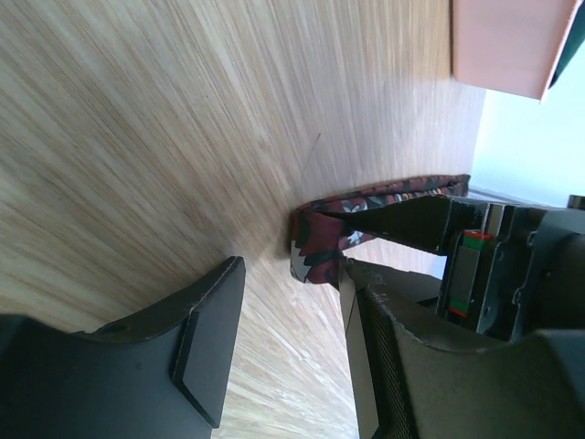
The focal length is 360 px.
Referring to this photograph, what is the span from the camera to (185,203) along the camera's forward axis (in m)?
0.12

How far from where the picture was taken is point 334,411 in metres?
0.41

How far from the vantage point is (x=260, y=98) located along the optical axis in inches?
5.18

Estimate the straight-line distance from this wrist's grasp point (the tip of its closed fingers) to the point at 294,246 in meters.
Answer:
0.03

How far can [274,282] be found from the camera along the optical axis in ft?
0.61

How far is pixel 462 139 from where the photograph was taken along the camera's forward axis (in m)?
0.54

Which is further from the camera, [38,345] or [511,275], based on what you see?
[511,275]

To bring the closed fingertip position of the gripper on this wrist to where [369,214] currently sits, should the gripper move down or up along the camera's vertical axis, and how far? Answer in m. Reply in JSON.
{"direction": "up", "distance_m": 0.020}

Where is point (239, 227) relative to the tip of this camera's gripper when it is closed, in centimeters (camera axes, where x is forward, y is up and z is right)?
(-0.3, 1.5, -2.0)

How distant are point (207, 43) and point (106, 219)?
5.9 centimetres

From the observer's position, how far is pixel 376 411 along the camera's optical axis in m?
0.09

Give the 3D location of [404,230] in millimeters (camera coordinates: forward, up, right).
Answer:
(147, -5, 45)

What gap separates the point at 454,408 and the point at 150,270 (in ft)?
0.31

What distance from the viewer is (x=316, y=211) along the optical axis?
0.18m

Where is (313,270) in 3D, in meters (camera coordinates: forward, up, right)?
(0.172, -0.025, 0.010)

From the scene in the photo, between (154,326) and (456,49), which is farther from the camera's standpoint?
(456,49)

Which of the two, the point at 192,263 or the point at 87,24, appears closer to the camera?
the point at 87,24

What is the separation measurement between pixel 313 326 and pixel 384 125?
0.494ft

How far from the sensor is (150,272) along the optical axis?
0.12m

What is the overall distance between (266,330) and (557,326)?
5.24 inches

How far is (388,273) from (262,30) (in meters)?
0.13

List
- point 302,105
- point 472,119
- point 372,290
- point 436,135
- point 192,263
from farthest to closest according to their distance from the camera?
point 472,119 > point 436,135 > point 302,105 > point 192,263 > point 372,290

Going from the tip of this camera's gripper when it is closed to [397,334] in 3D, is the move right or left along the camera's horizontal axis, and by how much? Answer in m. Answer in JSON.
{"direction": "right", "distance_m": 0.024}

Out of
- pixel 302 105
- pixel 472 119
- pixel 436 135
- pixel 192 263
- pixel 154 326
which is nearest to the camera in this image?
pixel 154 326

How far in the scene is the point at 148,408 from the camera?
0.06m

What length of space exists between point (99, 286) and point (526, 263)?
0.13m

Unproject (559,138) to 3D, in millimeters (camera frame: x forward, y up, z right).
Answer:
(636, 145, 478)
